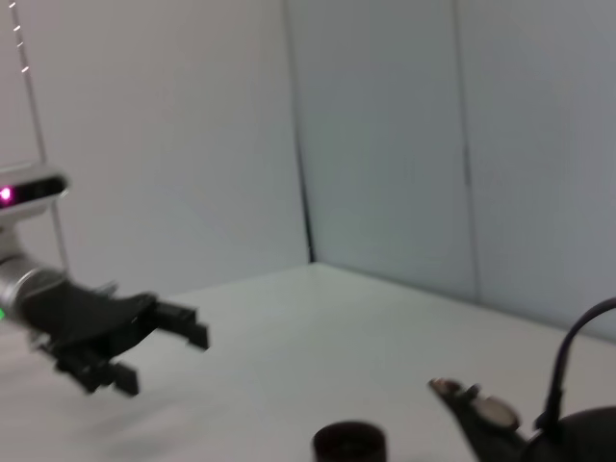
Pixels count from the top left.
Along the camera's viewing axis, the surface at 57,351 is 446 millimetres out.
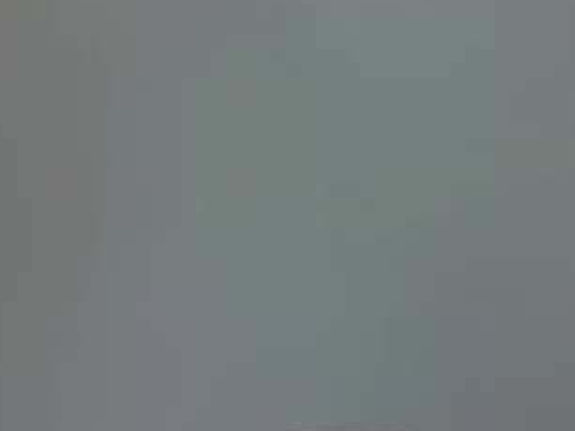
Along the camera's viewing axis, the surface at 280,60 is 531 millimetres out.
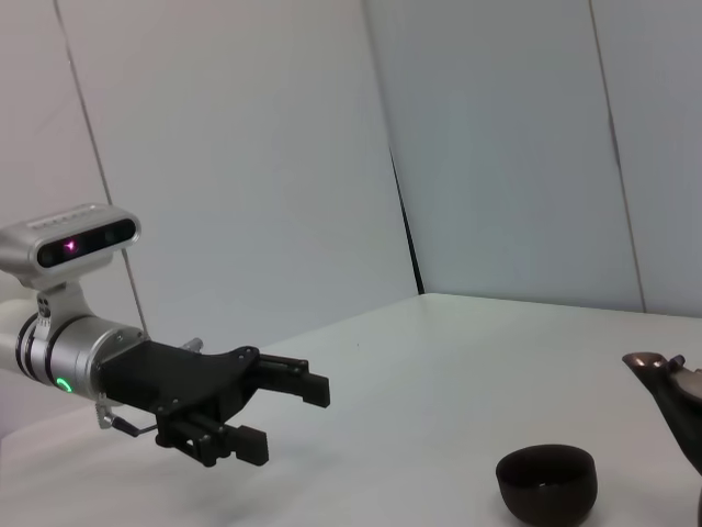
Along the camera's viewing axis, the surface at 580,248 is 738 millimetres out.
